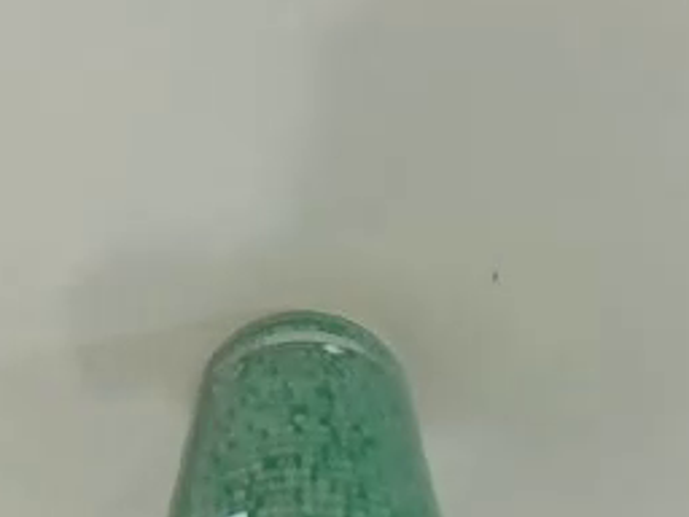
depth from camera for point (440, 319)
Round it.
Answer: 23 cm.
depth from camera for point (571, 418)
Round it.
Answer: 24 cm.
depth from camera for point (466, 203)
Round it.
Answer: 22 cm.
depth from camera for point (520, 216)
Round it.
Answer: 23 cm.
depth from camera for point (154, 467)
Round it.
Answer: 24 cm.
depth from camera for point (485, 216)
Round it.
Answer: 23 cm.
